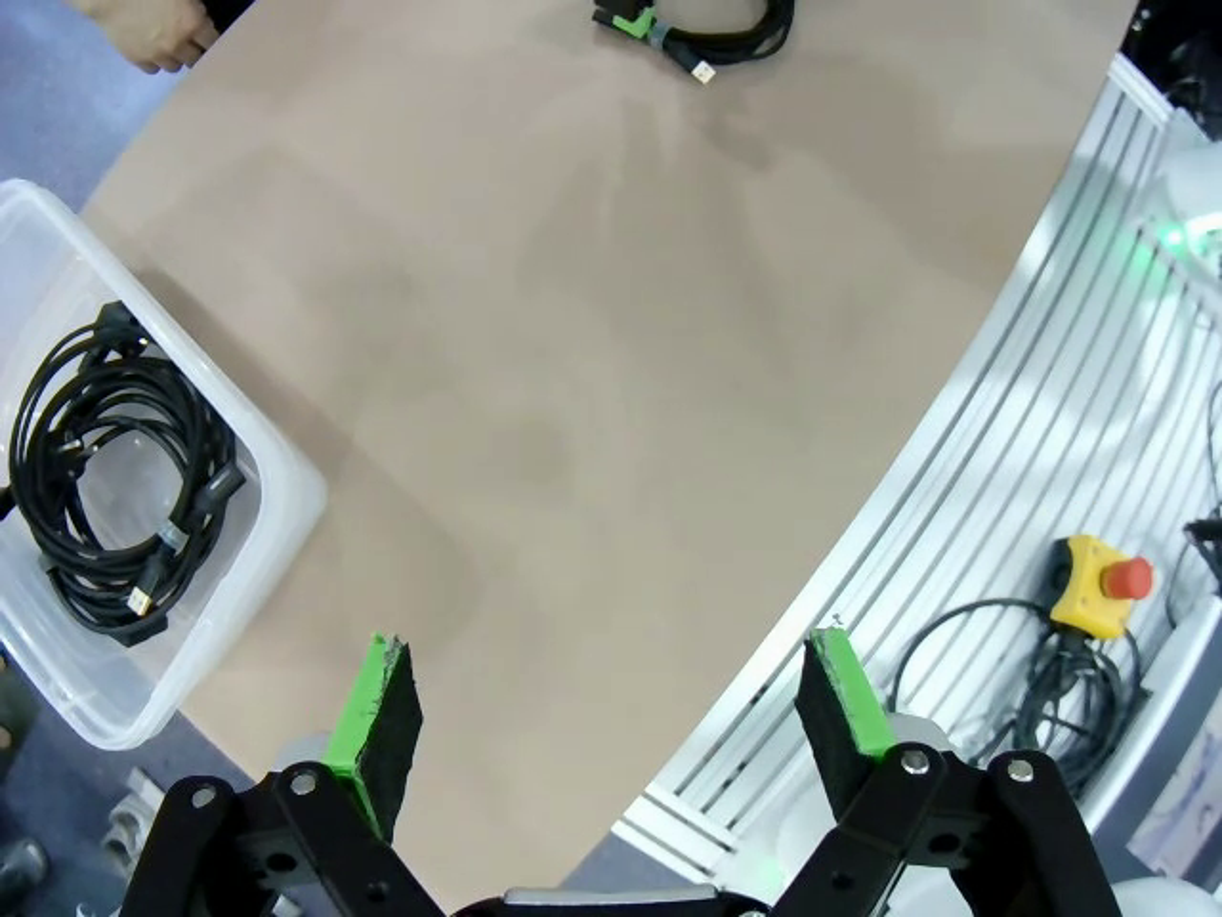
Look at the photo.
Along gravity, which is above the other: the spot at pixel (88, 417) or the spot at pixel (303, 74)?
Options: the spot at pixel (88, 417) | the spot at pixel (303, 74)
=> the spot at pixel (88, 417)
